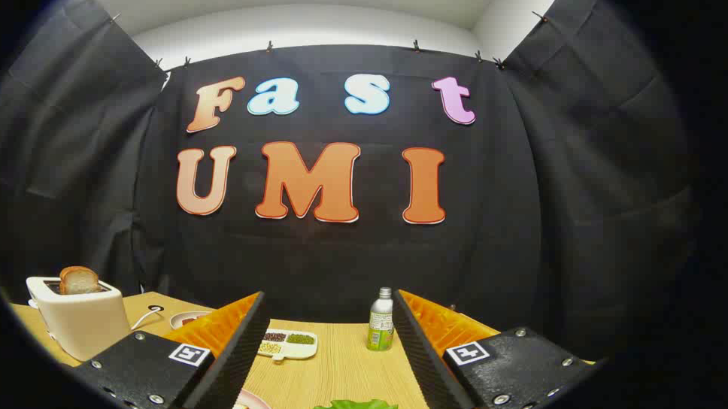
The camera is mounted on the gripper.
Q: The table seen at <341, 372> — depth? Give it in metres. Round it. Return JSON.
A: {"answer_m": 0.39}
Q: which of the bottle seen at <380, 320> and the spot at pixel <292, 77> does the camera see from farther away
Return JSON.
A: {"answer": "spot at pixel <292, 77>"}
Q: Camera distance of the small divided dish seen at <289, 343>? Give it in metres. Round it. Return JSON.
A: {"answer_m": 0.48}
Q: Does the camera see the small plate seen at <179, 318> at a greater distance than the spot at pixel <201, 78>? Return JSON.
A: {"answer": false}
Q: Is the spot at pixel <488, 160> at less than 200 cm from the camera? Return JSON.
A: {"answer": true}
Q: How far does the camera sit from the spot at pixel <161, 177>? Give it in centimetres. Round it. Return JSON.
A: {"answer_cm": 86}
